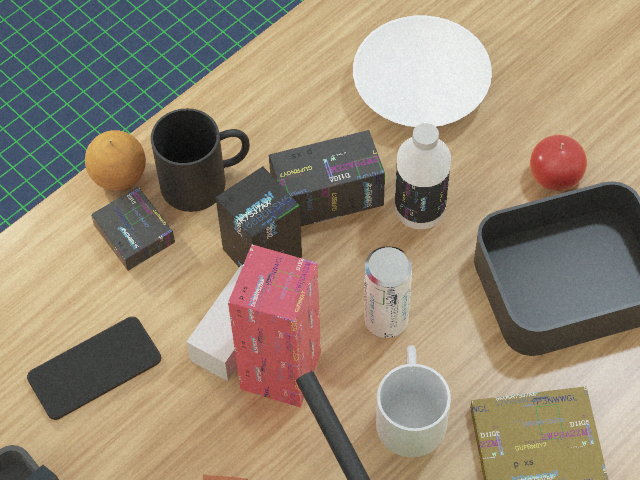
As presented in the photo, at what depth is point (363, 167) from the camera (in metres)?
1.848

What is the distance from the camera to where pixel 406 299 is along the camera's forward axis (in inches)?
68.83

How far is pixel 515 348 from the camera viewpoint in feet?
5.896

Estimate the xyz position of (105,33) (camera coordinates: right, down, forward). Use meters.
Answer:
(-0.434, -0.418, 3.090)

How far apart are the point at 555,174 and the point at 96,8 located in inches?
59.53

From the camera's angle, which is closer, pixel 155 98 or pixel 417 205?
pixel 417 205

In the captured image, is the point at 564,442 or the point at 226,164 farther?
the point at 226,164

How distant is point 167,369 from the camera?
1798 mm

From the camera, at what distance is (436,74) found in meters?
2.004

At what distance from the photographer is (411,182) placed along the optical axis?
1.804 metres

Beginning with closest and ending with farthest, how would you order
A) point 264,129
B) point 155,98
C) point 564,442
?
point 564,442
point 264,129
point 155,98

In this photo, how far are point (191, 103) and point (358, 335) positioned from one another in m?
0.401

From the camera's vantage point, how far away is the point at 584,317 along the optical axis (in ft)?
5.752

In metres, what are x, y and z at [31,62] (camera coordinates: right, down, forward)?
(-0.577, -0.355, 3.056)

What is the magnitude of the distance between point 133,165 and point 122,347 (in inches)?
9.12

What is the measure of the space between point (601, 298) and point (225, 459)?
48.9cm

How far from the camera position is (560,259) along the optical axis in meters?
1.861
